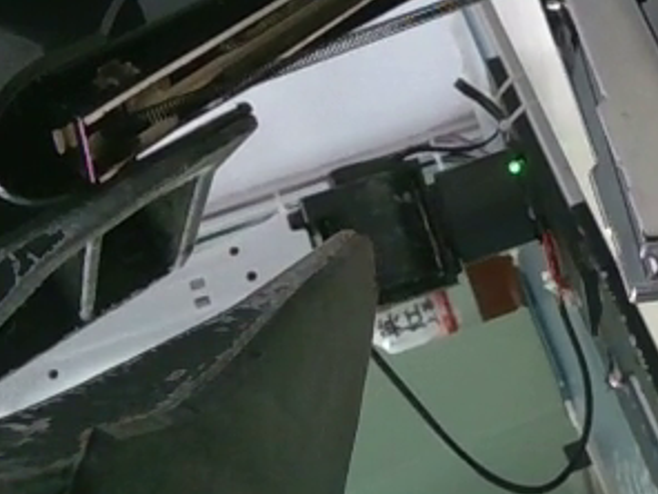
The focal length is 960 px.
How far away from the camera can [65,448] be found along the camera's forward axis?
3.09 inches

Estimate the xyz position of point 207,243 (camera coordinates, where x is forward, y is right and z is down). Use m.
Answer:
(0.579, -0.064, -0.003)

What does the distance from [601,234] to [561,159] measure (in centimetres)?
6.8

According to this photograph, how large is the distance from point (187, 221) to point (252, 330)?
0.118m

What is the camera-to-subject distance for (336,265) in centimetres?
12.9

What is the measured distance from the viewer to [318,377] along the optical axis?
0.394 ft

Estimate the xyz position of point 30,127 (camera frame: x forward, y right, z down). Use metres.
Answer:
(0.170, -0.046, -0.020)

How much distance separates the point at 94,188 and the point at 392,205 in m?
0.408

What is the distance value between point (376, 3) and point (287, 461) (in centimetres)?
11.3

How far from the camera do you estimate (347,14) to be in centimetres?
19.3

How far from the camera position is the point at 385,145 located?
0.967 metres

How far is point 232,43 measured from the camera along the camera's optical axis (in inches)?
7.05

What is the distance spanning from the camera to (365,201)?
1.888 ft

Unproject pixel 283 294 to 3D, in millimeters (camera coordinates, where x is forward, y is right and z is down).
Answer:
(118, -5, 5)

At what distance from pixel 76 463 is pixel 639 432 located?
514mm

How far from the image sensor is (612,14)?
6.72 inches

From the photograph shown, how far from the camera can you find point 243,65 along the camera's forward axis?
7.19 inches
